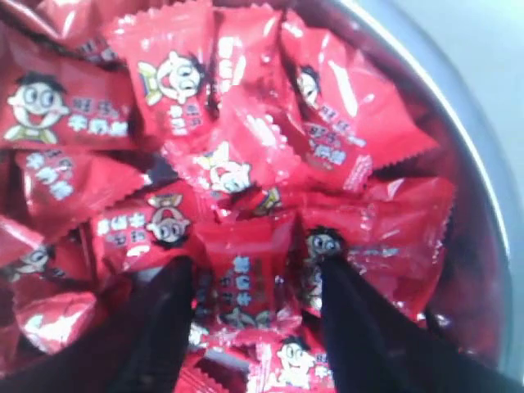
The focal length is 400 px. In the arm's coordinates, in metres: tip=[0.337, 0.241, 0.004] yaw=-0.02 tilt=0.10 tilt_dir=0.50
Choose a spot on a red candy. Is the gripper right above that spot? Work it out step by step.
Red candy: at (53, 110)
Where the gripper would land: (259, 286)
Error right in the image ≈ -0.051 m
Error up in the image ≈ 0.052 m
Image right, in the arm's axes = (cos(yaw), sin(yaw)) = (cos(-0.02), sin(-0.02)) = (1.000, -0.020)
Image up, in the arm's axes = (-sin(yaw), cos(yaw)) = (0.020, 1.000)
Move = error right * image right + error up * image up = -0.051 * (1.000, -0.020) + 0.052 * (0.020, 1.000) = (-0.050, 0.053) m
New position = tip + move = (0.337, 0.241) + (-0.050, 0.053) = (0.287, 0.294) m
Distance to move = sqrt((-0.050)^2 + 0.053^2) = 0.073 m
Lined up (within 0.02 m)? 0.073 >= 0.02, so no
